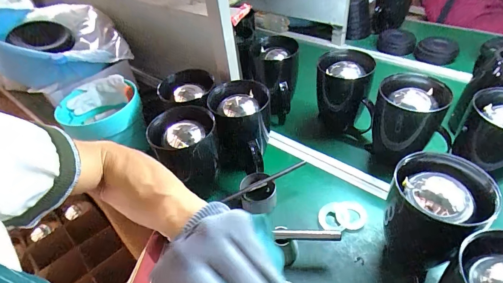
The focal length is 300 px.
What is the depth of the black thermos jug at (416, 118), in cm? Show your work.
Endpoints: (391, 74), (391, 173)
Actual size ≈ 21.2 cm
Apparent size = 173 - 74 = 99 px
Distance = focal length * actual size / apparent size = 300 * 21.2 / 99 = 64.2 cm
